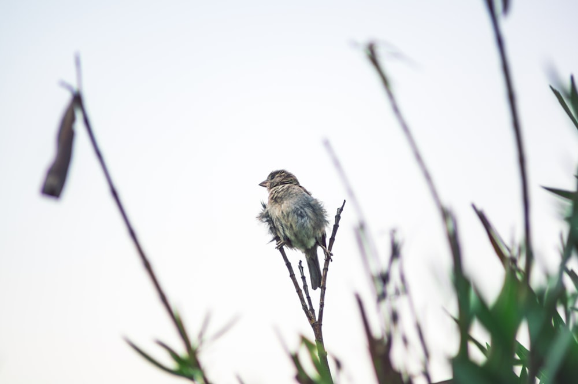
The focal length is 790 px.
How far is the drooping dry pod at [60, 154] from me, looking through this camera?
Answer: Approximately 83.3 cm.
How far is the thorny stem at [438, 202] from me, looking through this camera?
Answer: Approximately 81.8 cm.
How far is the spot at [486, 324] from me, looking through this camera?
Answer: Approximately 84.9 cm.
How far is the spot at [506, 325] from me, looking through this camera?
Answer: Approximately 84.6 cm.
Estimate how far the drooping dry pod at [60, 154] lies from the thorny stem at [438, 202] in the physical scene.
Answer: Approximately 40.1 cm.
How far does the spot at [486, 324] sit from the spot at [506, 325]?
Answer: Approximately 2.1 cm.
